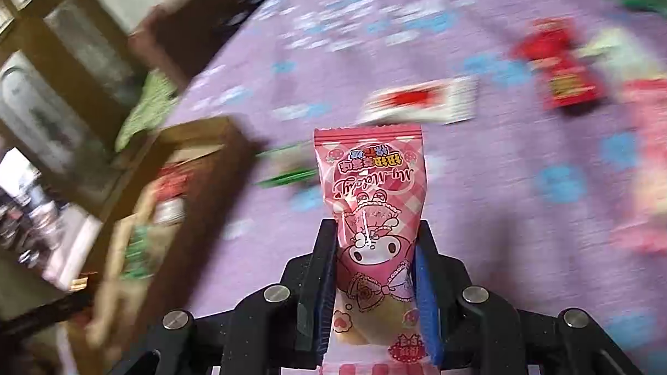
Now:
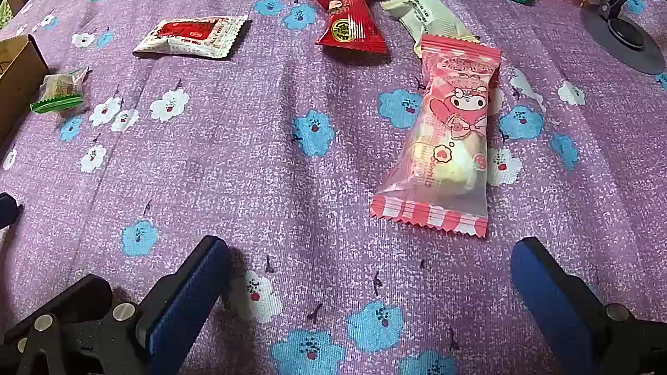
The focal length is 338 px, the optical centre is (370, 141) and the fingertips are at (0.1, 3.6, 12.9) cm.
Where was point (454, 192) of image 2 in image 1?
out of view
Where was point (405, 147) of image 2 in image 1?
[631, 186]
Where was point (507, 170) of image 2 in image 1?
out of view
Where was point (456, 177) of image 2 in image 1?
out of view
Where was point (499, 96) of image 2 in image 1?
out of view
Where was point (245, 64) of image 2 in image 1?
[479, 126]
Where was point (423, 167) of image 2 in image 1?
[654, 202]
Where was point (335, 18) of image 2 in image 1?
[548, 73]
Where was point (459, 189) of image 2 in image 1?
out of view
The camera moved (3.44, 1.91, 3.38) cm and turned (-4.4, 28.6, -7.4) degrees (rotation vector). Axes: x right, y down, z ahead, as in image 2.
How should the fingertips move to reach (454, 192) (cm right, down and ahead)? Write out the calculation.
In image 1: out of view, so can't triangulate
Estimated depth ≈ 11.6 cm
Right of the camera = (x - centre x) × depth / focal length = (454 - 370) × 11.6 / 338 = 2.9 cm
Down from the camera = (y - centre y) × depth / focal length = (192 - 141) × 11.6 / 338 = 1.8 cm
From the fingertips = (right, down, depth) - fingertips = (2.9, 1.8, 11.6) - (0.1, 3.6, 12.9) = (2.8, -1.8, -1.3) cm
Between the fingers? no
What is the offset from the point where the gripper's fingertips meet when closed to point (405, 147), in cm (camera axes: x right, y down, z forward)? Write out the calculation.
In image 1: (631, 186)
Lens distortion: too large to triangulate
Estimated depth ≈ 12.9 cm
Right of the camera = (x - centre x) × depth / focal length = (405 - 370) × 12.9 / 338 = 1.3 cm
Down from the camera = (y - centre y) × depth / focal length = (147 - 141) × 12.9 / 338 = 0.2 cm
From the fingertips = (right, down, depth) - fingertips = (1.3, 0.2, 12.9) - (0.1, 3.6, 12.9) = (1.2, -3.4, 0.0) cm
Between the fingers? no
